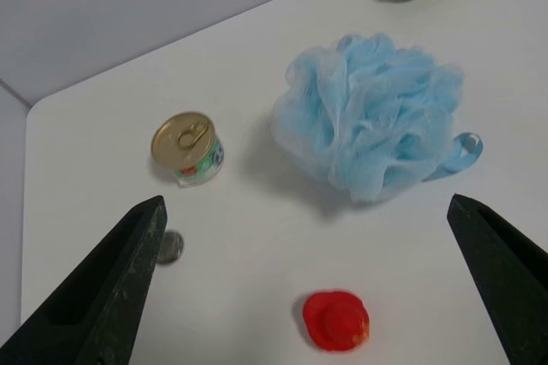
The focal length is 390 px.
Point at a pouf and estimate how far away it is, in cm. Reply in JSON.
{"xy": [368, 113], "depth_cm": 25.7}
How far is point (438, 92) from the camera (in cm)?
25.9
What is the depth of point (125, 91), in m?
0.476
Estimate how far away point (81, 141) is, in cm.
45.7
